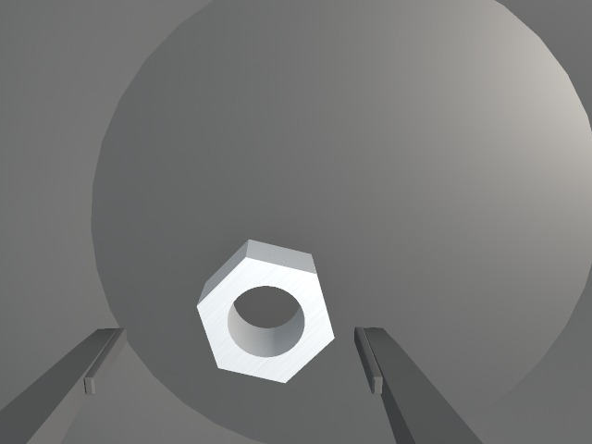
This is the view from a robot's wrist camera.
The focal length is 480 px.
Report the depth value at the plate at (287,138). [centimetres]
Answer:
I'd estimate 13.0 centimetres.
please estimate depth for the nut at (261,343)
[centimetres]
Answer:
Roughly 13.3 centimetres.
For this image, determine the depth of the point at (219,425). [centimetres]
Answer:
That's 15.0 centimetres.
